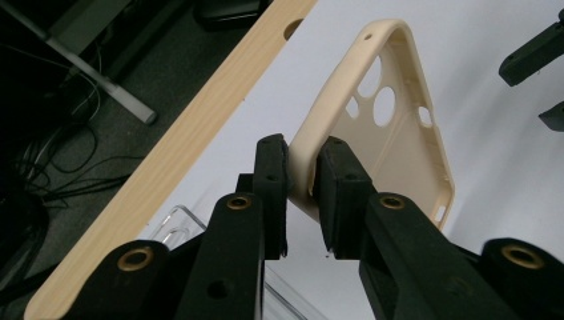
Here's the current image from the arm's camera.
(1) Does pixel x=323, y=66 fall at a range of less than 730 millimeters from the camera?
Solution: yes
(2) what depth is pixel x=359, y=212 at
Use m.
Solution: I'd say 0.082 meters.
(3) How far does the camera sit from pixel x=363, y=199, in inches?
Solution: The depth is 3.2 inches.
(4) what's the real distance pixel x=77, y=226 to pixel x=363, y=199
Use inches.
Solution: Roughly 58.6 inches in a straight line.
